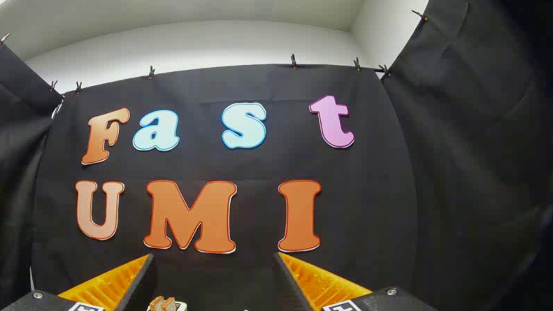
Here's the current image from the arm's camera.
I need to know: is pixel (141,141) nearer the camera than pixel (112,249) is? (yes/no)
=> No
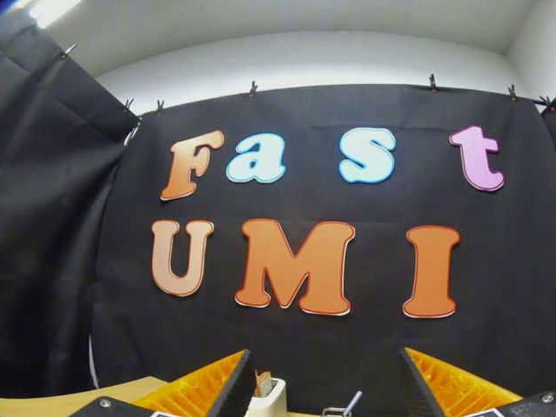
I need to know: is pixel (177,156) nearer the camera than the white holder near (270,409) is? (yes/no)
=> No
